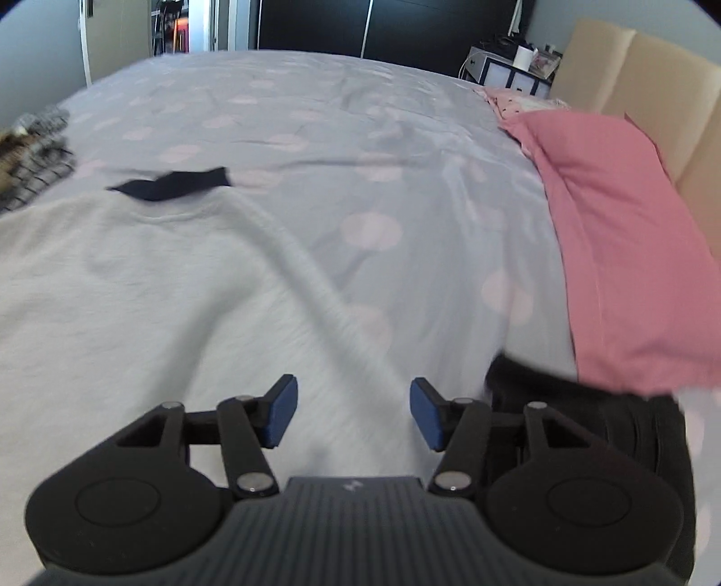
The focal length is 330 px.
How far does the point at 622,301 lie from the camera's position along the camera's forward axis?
1.124 feet

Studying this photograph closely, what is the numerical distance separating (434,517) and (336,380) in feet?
0.748

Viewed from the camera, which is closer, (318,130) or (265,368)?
(265,368)

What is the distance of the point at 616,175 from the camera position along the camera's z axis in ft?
1.489

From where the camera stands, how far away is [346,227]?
393 mm

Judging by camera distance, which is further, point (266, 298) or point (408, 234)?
point (408, 234)

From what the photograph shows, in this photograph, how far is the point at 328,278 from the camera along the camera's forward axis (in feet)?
1.110

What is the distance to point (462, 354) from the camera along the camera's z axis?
0.994 ft

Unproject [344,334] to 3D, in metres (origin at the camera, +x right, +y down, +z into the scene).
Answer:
(-0.010, 0.027, 0.300)

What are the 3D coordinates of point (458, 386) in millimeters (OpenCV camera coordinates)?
(90, 73, 281)

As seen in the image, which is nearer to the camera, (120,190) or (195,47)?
(120,190)

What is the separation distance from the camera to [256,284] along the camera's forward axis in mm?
322

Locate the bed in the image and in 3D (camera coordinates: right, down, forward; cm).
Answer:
[315,117], at (-8.1, -37.6, 61.0)

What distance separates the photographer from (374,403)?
26.3cm

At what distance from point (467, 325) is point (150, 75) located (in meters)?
1.317

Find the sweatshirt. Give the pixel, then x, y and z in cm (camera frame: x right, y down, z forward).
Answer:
(134, 288), at (-22.6, -1.5, 29.4)

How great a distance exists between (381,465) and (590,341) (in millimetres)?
285

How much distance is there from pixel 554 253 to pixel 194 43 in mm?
3959

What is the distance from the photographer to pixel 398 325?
31.4cm
